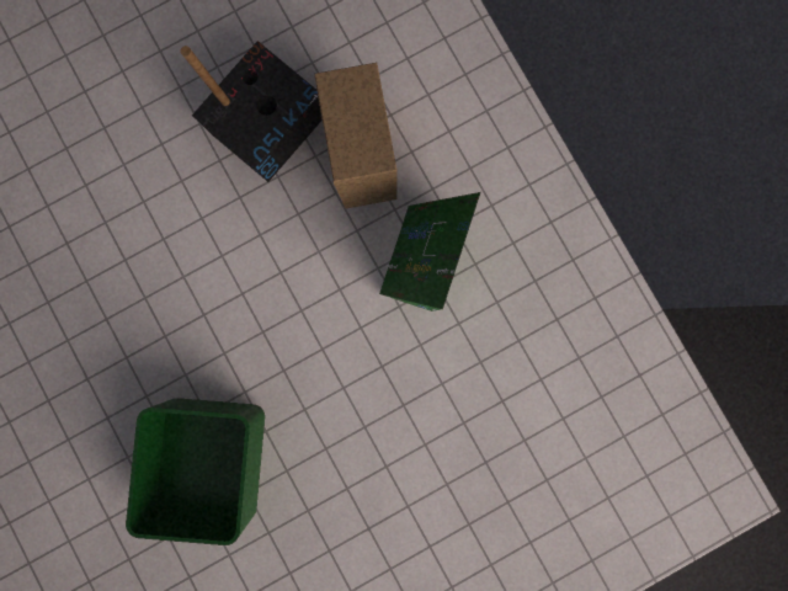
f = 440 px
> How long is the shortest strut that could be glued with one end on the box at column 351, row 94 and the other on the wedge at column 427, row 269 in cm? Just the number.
1
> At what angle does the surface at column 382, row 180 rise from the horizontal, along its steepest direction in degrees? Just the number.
90
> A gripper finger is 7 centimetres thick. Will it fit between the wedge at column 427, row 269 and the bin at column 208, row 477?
Yes
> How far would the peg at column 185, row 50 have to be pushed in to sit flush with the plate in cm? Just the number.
6
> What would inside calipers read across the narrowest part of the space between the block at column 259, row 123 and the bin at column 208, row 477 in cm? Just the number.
16
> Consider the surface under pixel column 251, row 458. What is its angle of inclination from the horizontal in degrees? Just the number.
89
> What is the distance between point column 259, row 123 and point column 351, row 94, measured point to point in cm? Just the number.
7
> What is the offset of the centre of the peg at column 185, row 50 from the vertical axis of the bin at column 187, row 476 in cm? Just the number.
24
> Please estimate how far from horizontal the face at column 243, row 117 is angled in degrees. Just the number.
0
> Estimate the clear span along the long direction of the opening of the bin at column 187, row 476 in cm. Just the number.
7
